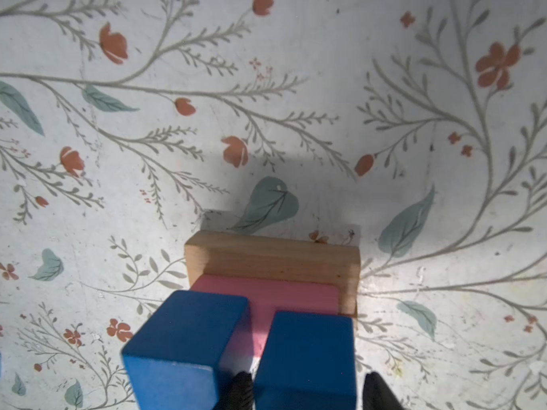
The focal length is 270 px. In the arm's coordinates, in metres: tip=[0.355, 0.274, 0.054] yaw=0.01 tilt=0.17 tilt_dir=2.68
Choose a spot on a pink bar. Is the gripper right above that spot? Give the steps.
Pink bar: at (270, 296)
Where the gripper would land: (305, 387)
Gap right in the picture ~ -0.016 m
Gap up in the picture ~ 0.022 m
Picture right, in the arm's axes = (cos(yaw), sin(yaw)) = (cos(0.01), sin(0.01)) = (1.000, 0.010)
Picture up, in the arm's axes = (-sin(yaw), cos(yaw)) = (-0.010, 1.000)
Move = gap right * picture right + gap up * picture up = -0.016 * (1.000, 0.010) + 0.022 * (-0.010, 1.000) = (-0.016, 0.022) m
Goal = tip + move = (0.355, 0.274) + (-0.016, 0.022) = (0.339, 0.296) m
Distance to move = sqrt((-0.016)**2 + 0.022**2) = 0.027 m
Lined up (within 0.02 m)? 0.027 >= 0.02, so no
